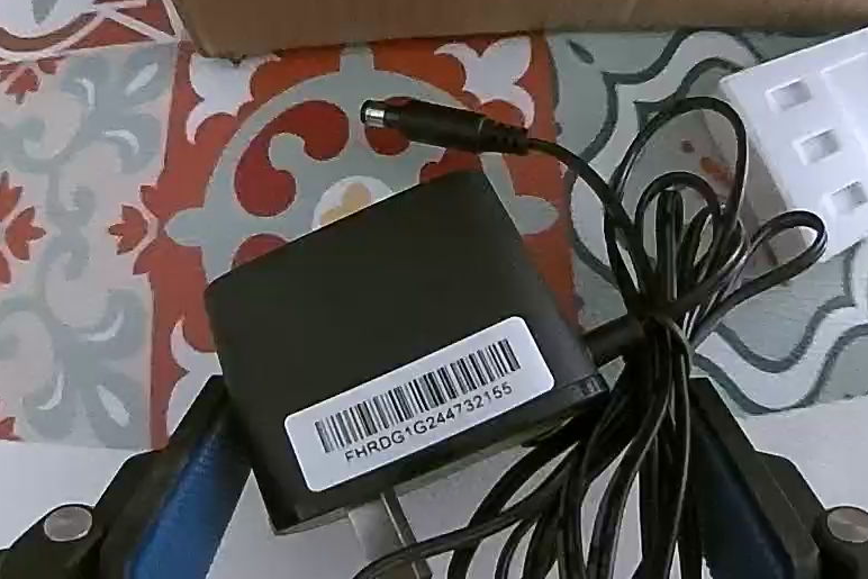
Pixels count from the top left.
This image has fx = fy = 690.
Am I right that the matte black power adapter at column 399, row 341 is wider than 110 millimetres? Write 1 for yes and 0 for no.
0
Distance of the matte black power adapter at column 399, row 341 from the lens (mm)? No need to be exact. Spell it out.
ninety-eight millimetres
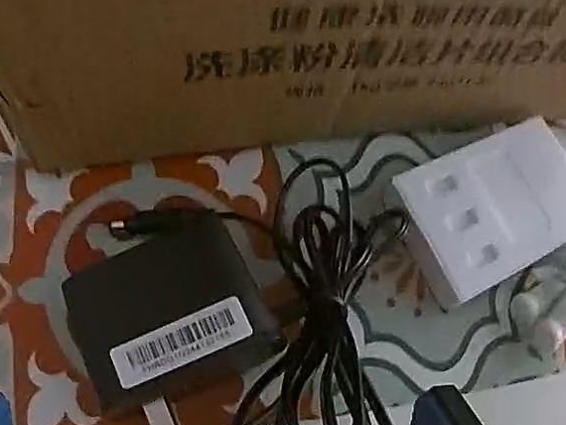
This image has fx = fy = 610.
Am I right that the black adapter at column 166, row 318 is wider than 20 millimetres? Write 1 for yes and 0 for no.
1
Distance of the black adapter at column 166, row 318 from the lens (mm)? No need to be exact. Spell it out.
one hundred sixty-three millimetres
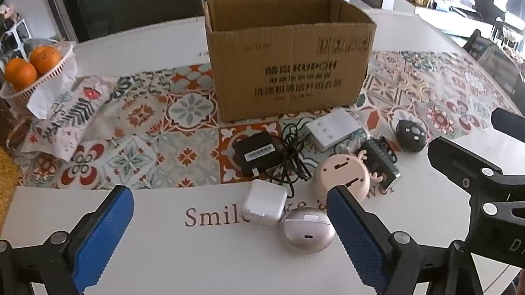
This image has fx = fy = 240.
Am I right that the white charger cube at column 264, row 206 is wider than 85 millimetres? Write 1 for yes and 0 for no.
0
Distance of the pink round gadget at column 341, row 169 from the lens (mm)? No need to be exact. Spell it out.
two hundred sixty millimetres
